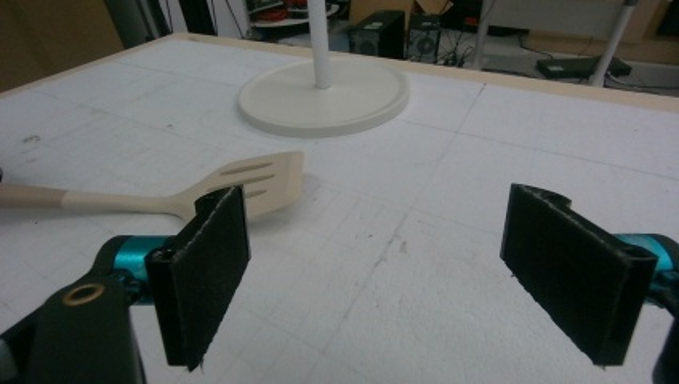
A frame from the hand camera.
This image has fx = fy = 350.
If I'm looking through this camera, how far away is the surface at (90, 260)? Tell me briefly. That's 24.6 centimeters.
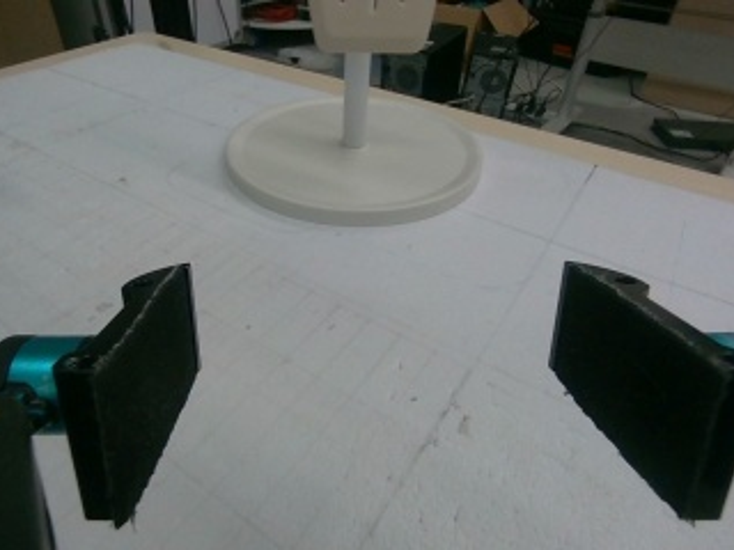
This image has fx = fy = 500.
If I'm looking through this camera, how far away is the surface at (313, 49)? Tell me briefly. That's 280.5 centimeters.
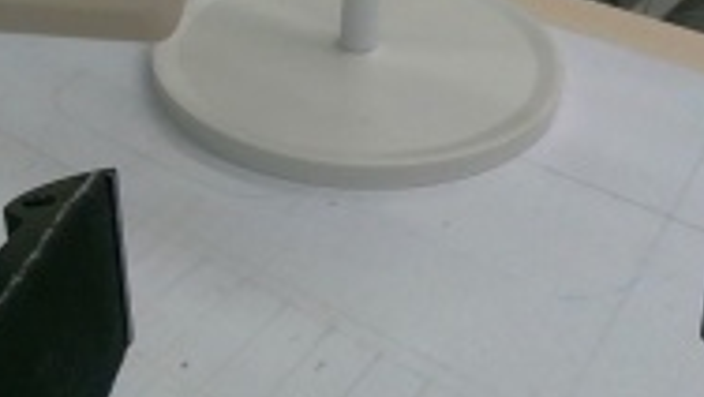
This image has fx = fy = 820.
If I'm looking through this camera, how far away is the surface at (541, 252)? Tell me briefly. That's 31.9 centimeters.
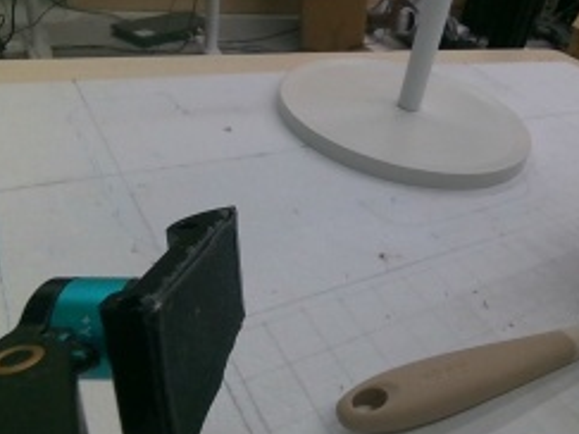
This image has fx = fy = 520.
If I'm looking through this camera, how far away is the surface at (263, 201)? Tell me briefly. That's 30.8 centimeters.
